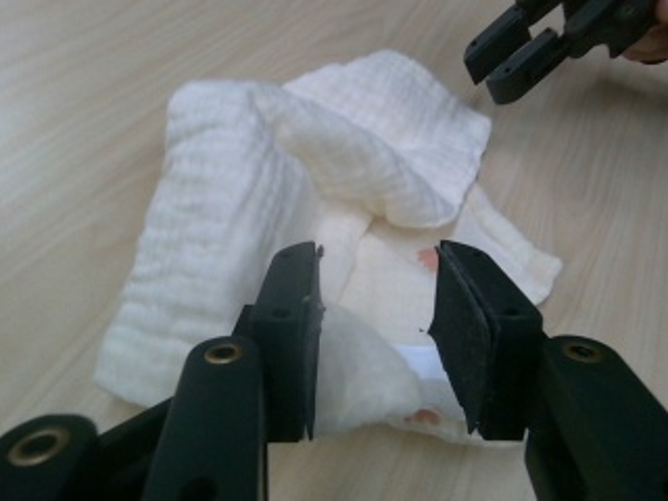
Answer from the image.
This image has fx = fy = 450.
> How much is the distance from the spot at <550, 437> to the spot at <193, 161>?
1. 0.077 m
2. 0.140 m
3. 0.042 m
2.
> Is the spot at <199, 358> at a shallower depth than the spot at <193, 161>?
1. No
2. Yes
2.
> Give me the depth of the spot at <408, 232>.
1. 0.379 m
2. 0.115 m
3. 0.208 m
3.
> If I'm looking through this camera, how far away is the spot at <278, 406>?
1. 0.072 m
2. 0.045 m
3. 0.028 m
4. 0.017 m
1.
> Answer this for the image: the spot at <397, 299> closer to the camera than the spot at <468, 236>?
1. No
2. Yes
2.
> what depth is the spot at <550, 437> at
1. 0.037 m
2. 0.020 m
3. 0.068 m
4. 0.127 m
3.
